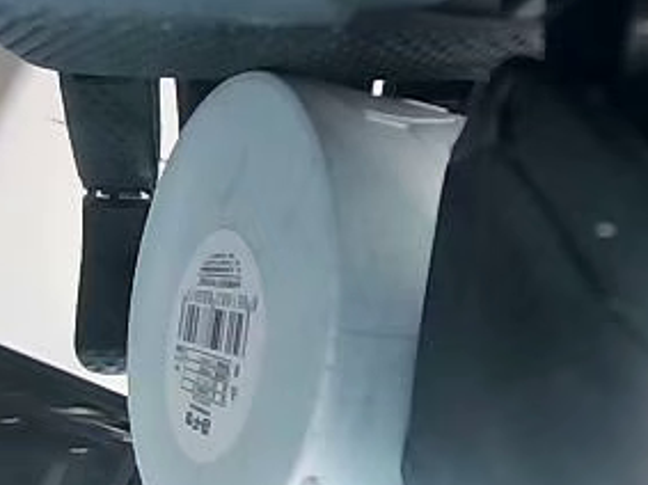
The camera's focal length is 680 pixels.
The point at (253, 122) is how far from the camera (inches)?
Answer:
3.6
From the camera, how far is the point at (198, 46) (inches)?
Answer:
3.5
the point at (145, 296) or the point at (456, 131) nearer to camera
Answer:
point at (456, 131)
The point at (145, 296) to the point at (198, 46), how far (inches)?
Answer:
1.7
Camera distance of the point at (248, 261) (inches)?
Answer:
3.4
Find out if the point at (51, 49) is farther than 4.6 in from the camera
(yes/no)
Answer:
No
The point at (248, 261) from the point at (456, 131), distance (inches)?
Answer:
1.2
how about the point at (449, 120), is it farther than 2 in from the camera
(yes/no)
Answer:
Yes
